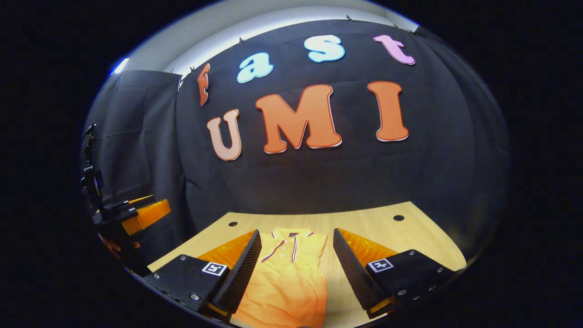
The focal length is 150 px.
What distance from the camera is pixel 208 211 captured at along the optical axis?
78.1cm

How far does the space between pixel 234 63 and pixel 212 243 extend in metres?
1.070

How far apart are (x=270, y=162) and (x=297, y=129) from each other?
22.4 cm

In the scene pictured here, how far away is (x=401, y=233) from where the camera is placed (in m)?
0.362

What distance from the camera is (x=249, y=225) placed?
665mm

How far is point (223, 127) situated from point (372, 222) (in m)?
0.922

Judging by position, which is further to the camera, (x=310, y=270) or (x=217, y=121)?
(x=217, y=121)

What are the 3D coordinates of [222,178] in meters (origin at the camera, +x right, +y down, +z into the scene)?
(-0.422, 0.076, 0.818)

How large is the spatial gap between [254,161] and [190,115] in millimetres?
659

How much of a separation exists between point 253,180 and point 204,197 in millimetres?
370

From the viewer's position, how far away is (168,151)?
75.6 centimetres

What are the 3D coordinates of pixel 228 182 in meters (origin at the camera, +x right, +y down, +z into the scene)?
(-0.382, 0.101, 0.820)

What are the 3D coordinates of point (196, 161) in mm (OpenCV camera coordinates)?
(-611, -42, 795)

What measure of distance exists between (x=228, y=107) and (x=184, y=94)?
561 mm

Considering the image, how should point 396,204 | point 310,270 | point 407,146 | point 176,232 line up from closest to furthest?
point 310,270 < point 407,146 < point 396,204 < point 176,232

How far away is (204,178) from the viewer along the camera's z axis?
797 mm

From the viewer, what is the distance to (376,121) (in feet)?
1.718

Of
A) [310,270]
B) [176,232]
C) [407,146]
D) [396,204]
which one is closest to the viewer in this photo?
[310,270]

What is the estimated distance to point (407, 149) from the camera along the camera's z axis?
20.13 inches

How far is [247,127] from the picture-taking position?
2.267 ft

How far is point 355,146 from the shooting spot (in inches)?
22.88

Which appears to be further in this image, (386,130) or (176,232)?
(176,232)

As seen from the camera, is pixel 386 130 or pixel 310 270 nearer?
pixel 310 270
